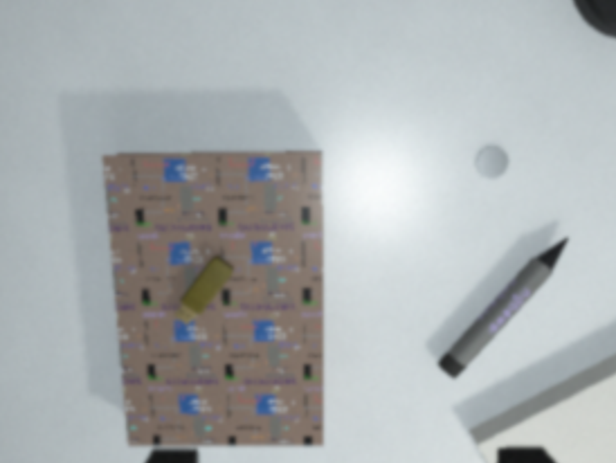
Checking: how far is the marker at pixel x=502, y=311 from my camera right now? ~44 centimeters.
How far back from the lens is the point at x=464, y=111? ~44 centimeters.
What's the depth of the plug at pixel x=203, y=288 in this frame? ~42 centimeters.
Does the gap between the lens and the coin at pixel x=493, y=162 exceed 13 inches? Yes.
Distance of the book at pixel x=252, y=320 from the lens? ~43 centimeters.
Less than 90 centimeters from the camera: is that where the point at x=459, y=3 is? Yes.
